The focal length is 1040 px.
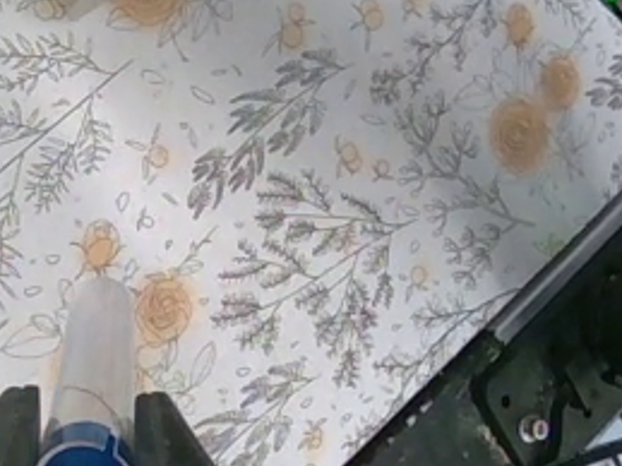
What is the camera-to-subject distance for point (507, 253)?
55.1cm

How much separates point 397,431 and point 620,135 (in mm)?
213

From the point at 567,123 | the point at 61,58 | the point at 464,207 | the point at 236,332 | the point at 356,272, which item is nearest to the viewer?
the point at 61,58

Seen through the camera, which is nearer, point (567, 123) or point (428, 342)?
point (428, 342)

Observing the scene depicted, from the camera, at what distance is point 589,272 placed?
0.572 meters

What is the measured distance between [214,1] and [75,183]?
10.6cm

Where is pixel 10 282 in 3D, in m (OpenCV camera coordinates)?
(-0.119, 0.019, 0.396)

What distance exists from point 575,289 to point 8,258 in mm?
302

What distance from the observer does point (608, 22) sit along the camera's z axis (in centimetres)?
60.0

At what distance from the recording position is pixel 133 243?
0.428 metres

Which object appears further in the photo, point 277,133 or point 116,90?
point 277,133

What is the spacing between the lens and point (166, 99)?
1.448ft

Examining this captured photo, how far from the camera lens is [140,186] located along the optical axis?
1.415 ft

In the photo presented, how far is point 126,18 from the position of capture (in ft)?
1.416

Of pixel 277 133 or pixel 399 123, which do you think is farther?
pixel 399 123

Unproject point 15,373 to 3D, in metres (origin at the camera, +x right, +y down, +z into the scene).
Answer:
(-0.117, 0.056, 0.396)

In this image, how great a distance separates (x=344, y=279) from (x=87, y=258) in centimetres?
13.0

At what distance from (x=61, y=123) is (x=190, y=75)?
0.213 feet

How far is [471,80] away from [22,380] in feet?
0.901

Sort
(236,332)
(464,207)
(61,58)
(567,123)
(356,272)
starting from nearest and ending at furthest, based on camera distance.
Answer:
(61,58) → (236,332) → (356,272) → (464,207) → (567,123)

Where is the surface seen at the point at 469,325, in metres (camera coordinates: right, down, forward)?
(0.075, 0.046, 0.535)

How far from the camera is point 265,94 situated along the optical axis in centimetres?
47.0

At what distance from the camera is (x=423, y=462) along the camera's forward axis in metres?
0.511
